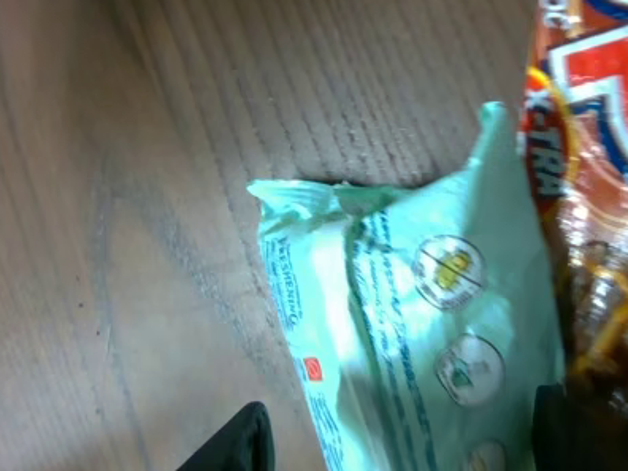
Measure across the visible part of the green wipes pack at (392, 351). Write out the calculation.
True size ≈ 5.3 cm
Edges: (301, 376), (554, 309)
Apparent size = sqrt((554 - 301)^2 + (376 - 309)^2) = 262 px
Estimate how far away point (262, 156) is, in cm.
14.9
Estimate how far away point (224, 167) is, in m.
0.155
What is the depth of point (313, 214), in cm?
11.4
